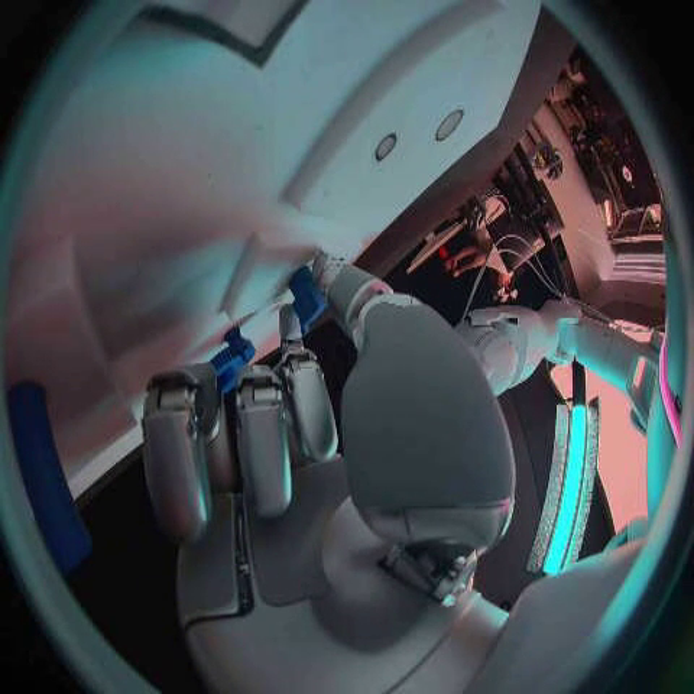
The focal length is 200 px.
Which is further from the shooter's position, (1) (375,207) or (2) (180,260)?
(1) (375,207)

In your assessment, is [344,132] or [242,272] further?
[242,272]

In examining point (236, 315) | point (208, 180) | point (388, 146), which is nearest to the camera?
point (208, 180)

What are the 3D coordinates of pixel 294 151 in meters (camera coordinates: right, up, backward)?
(-0.017, 0.055, -0.054)

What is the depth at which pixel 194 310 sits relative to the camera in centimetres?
8.1

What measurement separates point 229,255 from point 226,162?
0.037m

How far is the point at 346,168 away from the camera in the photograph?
0.221 ft

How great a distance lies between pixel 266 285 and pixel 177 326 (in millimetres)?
53

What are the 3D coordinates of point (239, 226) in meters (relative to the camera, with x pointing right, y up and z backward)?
(-0.040, 0.038, -0.065)

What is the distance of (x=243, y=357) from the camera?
0.135 m

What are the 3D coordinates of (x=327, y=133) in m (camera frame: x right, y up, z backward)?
(-0.005, 0.062, -0.054)

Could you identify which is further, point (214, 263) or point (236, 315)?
point (236, 315)

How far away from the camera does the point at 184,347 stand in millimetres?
97

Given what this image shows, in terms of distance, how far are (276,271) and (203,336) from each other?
0.059 metres

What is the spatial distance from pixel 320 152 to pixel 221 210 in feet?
0.128

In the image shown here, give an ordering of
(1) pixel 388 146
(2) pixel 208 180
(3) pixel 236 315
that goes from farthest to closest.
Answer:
1. (3) pixel 236 315
2. (1) pixel 388 146
3. (2) pixel 208 180

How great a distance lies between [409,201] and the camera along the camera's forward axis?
0.163 metres

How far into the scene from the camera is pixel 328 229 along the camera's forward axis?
11.2cm

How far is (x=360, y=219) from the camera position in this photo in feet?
0.410

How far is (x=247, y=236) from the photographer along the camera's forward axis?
73 millimetres

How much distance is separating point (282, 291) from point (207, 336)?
5.8 centimetres

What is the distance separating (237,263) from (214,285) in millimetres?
14

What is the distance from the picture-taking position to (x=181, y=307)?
7.2cm
